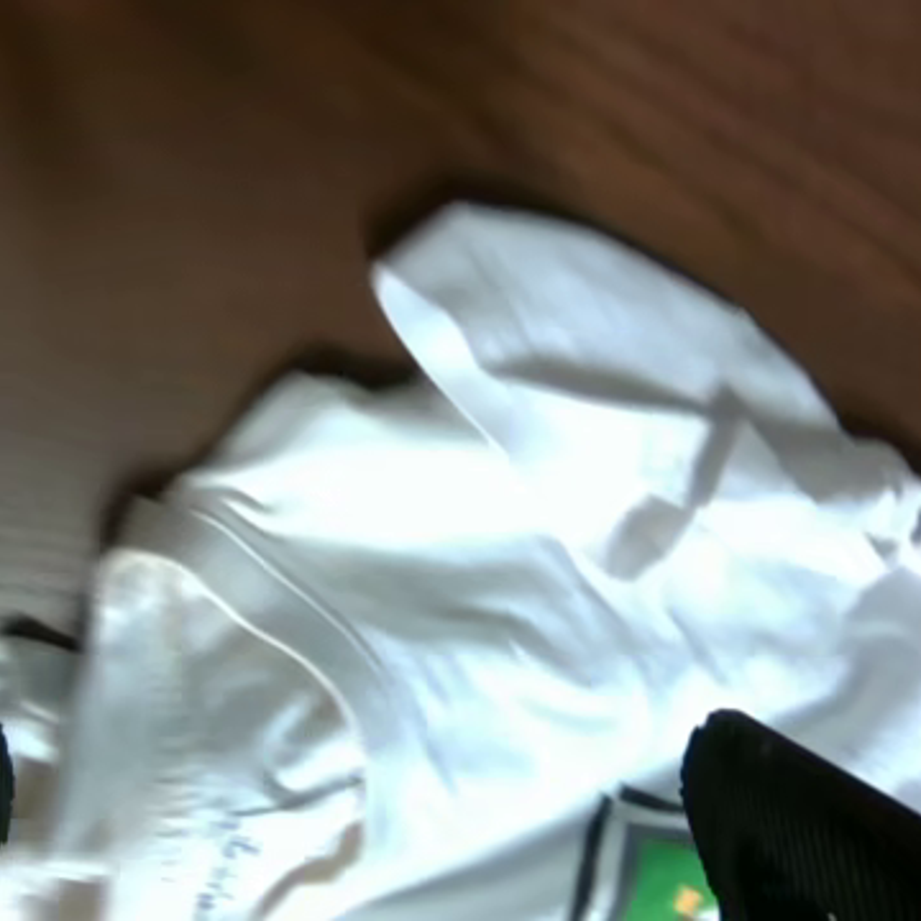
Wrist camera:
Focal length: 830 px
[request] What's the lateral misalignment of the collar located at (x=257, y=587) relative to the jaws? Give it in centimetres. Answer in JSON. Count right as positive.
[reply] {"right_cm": -2.5}
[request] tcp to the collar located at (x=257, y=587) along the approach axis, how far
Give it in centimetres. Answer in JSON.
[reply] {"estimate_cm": 11.9}
